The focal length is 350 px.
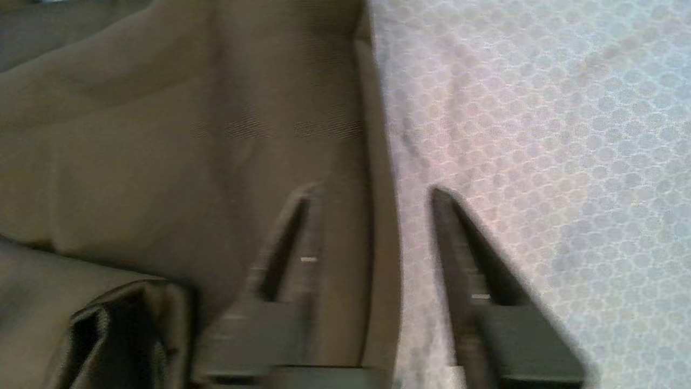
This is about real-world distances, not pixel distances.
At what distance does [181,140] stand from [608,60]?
8.19 inches

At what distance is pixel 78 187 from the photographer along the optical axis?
196 mm

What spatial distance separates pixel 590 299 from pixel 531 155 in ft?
0.256

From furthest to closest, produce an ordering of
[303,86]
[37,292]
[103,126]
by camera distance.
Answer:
[37,292]
[103,126]
[303,86]

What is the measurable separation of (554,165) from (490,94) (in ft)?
0.152

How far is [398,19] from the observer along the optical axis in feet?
0.576

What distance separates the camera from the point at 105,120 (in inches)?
7.01

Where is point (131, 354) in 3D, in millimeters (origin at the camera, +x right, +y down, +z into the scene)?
(-116, 84, 183)

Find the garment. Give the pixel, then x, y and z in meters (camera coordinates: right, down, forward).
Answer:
(162,134), at (-0.096, -0.032, 0.178)

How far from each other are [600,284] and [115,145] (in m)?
0.260

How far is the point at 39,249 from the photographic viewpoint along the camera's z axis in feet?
0.712

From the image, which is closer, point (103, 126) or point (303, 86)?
point (303, 86)

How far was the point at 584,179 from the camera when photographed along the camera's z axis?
16.4cm

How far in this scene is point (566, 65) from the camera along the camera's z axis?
0.159 metres

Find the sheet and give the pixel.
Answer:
(539, 134)

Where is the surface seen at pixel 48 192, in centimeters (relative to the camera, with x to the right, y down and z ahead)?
(-17.3, -0.3, 19.8)

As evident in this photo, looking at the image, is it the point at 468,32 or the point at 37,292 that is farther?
the point at 37,292

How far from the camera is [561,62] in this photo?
0.159 meters

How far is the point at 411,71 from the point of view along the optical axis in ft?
0.584
